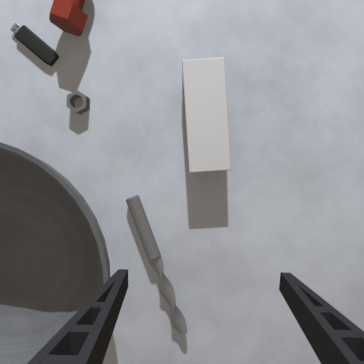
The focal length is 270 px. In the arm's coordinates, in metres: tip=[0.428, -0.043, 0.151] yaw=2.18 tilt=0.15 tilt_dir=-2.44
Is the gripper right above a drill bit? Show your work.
Drill bit: pixel (155, 261)
Where the gripper would land: (196, 234)
Offset right in the image ≈ -0.034 m
Offset up in the image ≈ -0.021 m
Image right, in the arm's axes = (cos(yaw), sin(yaw)) = (cos(2.18), sin(2.18)) = (-0.572, 0.820)
Image up, in the arm's axes = (-sin(yaw), cos(yaw)) = (-0.820, -0.572)
Move = offset right * image right + offset up * image up = -0.034 * (-0.572, 0.820) + (-0.021) * (-0.820, -0.572) = (0.037, -0.016) m
Target = tip + move = (0.428, -0.043) + (0.037, -0.016) = (0.465, -0.059) m
Distance to move = sqrt(0.037^2 + (-0.016)^2) = 0.040 m
Lined up (within 0.02 m)? 0.040 >= 0.02, so no
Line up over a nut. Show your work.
Nut: pixel (72, 100)
Where the gripper would land: (196, 234)
Offset right in the image ≈ -0.107 m
Offset up in the image ≈ 0.111 m
Image right, in the arm's axes = (cos(yaw), sin(yaw)) = (cos(2.18), sin(2.18)) = (-0.572, 0.820)
Image up, in the arm's axes = (-sin(yaw), cos(yaw)) = (-0.820, -0.572)
Move = offset right * image right + offset up * image up = -0.107 * (-0.572, 0.820) + 0.111 * (-0.820, -0.572) = (-0.030, -0.151) m
Target = tip + move = (0.428, -0.043) + (-0.030, -0.151) = (0.398, -0.194) m
Distance to move = sqrt((-0.030)^2 + (-0.151)^2) = 0.154 m
Already lined up (within 0.02 m)? 0.154 >= 0.02, so no
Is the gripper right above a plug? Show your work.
Plug: pixel (34, 44)
Where the gripper would land: (196, 234)
Offset right in the image ≈ -0.138 m
Offset up in the image ≈ 0.156 m
Image right, in the arm's axes = (cos(yaw), sin(yaw)) = (cos(2.18), sin(2.18)) = (-0.572, 0.820)
Image up, in the arm's axes = (-sin(yaw), cos(yaw)) = (-0.820, -0.572)
Move = offset right * image right + offset up * image up = -0.138 * (-0.572, 0.820) + 0.156 * (-0.820, -0.572) = (-0.049, -0.202) m
Target = tip + move = (0.428, -0.043) + (-0.049, -0.202) = (0.379, -0.245) m
Distance to move = sqrt((-0.049)^2 + (-0.202)^2) = 0.208 m
Lined up (within 0.02 m)? 0.208 >= 0.02, so no
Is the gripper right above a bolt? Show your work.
Bolt: pixel (69, 15)
Where the gripper would land: (196, 234)
Offset right in the image ≈ -0.100 m
Offset up in the image ≈ 0.169 m
Image right, in the arm's axes = (cos(yaw), sin(yaw)) = (cos(2.18), sin(2.18)) = (-0.572, 0.820)
Image up, in the arm's axes = (-sin(yaw), cos(yaw)) = (-0.820, -0.572)
Move = offset right * image right + offset up * image up = -0.100 * (-0.572, 0.820) + 0.169 * (-0.820, -0.572) = (-0.081, -0.179) m
Target = tip + move = (0.428, -0.043) + (-0.081, -0.179) = (0.347, -0.222) m
Distance to move = sqrt((-0.081)^2 + (-0.179)^2) = 0.196 m
Lined up (within 0.02 m)? 0.196 >= 0.02, so no
